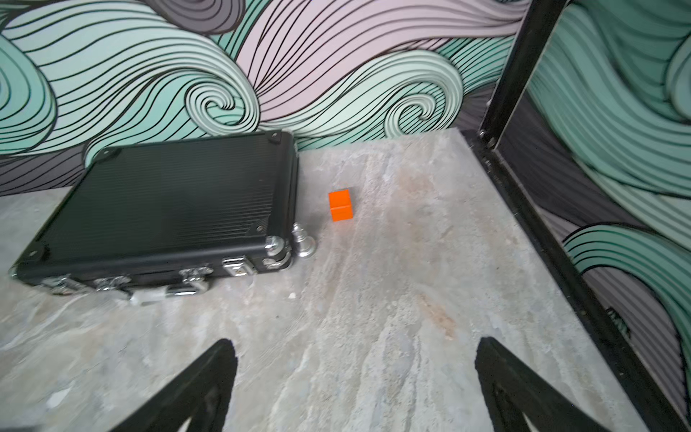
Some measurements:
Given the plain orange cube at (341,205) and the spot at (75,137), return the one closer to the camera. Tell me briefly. Going with the plain orange cube at (341,205).
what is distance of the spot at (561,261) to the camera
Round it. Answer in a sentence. It's about 0.32 m away.
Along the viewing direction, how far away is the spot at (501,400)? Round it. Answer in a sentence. The spot at (501,400) sits about 0.08 m away.
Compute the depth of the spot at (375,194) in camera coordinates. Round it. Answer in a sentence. The spot at (375,194) sits about 0.39 m away.
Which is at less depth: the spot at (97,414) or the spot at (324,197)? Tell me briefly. the spot at (97,414)
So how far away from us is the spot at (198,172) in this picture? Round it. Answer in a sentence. That's 0.34 m.
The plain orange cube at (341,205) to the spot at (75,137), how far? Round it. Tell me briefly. About 0.45 m apart.
